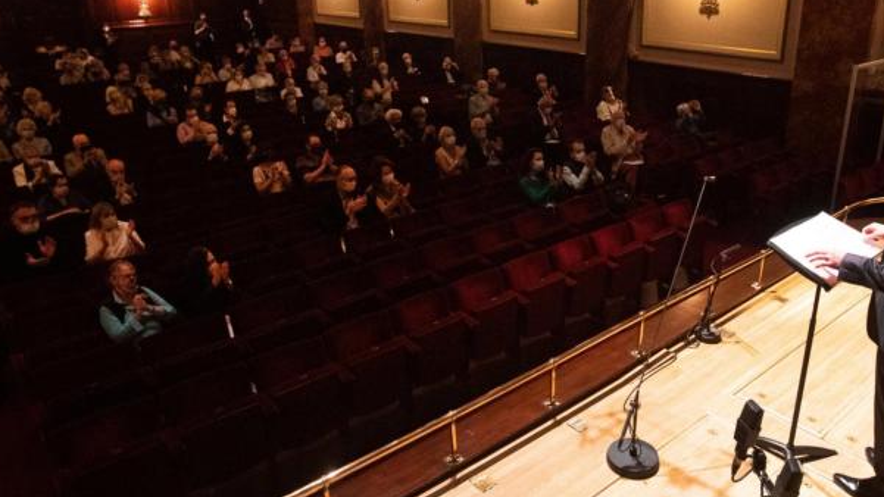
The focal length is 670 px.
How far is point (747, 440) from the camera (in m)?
2.223
